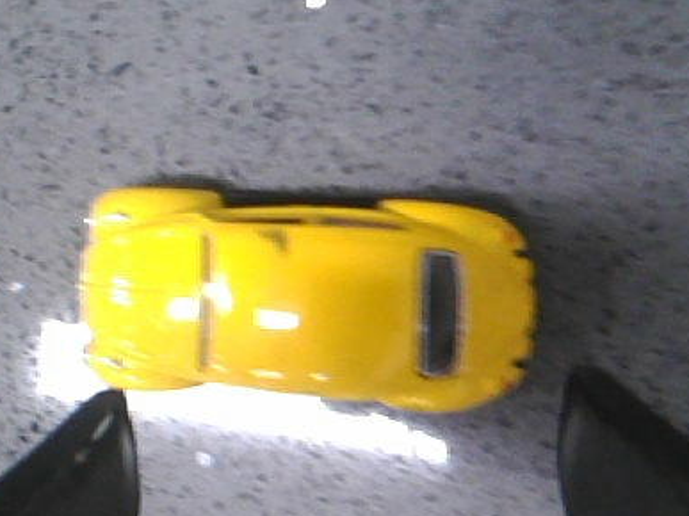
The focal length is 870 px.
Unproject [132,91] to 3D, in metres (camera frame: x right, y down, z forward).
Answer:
(-0.054, -0.042, 0.221)

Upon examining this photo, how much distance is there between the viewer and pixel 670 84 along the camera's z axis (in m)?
0.204

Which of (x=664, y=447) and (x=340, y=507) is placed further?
(x=340, y=507)

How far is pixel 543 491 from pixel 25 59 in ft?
0.549

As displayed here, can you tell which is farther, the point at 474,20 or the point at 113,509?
the point at 474,20

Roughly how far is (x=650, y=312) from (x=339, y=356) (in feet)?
0.252

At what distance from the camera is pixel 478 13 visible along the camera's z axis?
209 millimetres

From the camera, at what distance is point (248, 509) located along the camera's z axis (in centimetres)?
22.0

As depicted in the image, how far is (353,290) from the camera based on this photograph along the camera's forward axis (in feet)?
0.591

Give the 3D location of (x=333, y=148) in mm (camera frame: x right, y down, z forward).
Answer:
(-3, -27, 215)

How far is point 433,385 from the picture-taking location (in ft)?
0.607

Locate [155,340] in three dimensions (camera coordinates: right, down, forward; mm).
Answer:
(-41, 18, 193)

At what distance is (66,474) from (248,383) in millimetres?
97

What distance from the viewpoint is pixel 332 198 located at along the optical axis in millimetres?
216

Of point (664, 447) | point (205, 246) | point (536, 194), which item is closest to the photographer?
point (664, 447)

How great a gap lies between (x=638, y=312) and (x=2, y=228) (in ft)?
0.521

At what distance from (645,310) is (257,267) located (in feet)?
0.301

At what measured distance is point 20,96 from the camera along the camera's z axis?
0.224 m

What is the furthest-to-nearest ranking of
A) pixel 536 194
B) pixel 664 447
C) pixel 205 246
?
pixel 536 194, pixel 205 246, pixel 664 447

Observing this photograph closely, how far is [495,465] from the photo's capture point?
0.212 metres

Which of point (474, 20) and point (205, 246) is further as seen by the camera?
point (474, 20)

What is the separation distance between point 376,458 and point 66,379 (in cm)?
8.1

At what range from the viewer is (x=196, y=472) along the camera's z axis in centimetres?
22.2
